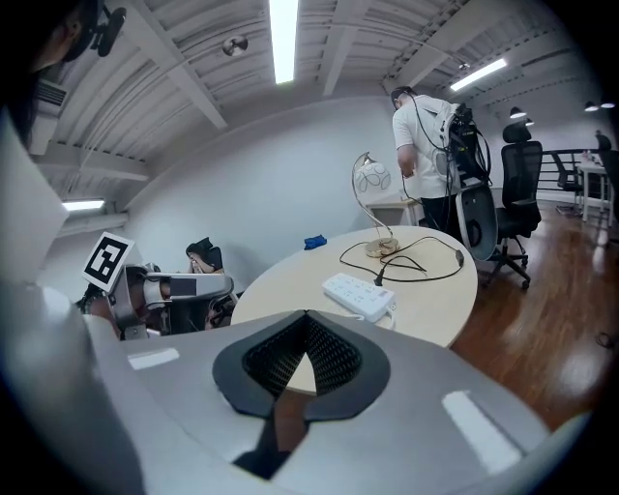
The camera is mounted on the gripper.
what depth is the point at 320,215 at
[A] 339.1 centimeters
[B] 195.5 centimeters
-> B
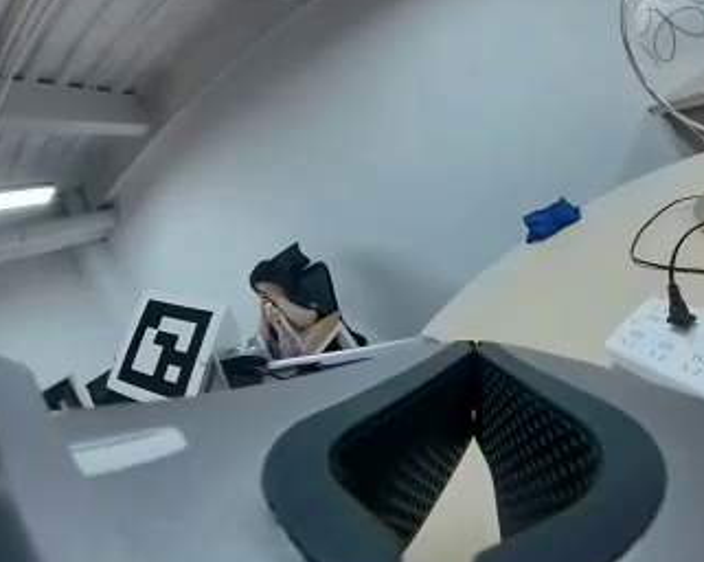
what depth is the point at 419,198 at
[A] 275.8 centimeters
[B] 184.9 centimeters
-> B
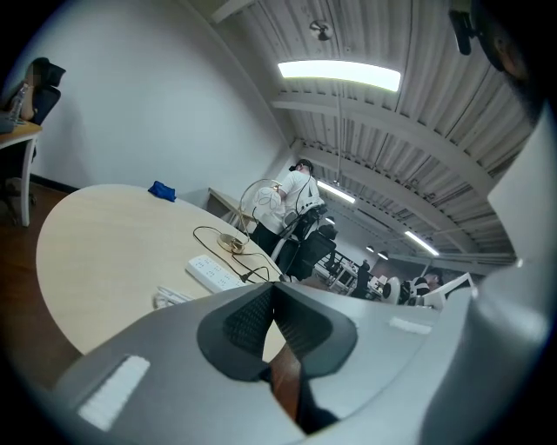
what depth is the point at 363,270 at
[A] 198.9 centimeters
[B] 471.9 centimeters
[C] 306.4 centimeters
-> A
